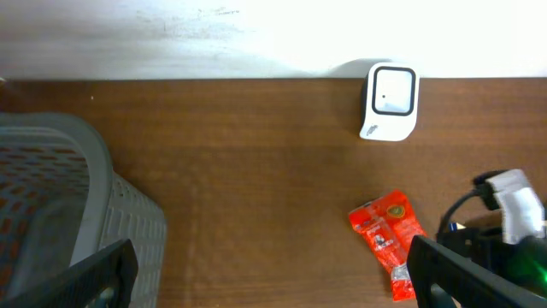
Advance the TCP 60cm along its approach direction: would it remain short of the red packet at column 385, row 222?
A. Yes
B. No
B
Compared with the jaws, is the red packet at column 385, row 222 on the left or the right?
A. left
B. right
B
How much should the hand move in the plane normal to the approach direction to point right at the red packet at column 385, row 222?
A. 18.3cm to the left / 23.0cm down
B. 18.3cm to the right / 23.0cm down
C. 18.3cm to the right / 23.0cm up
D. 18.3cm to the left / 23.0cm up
B
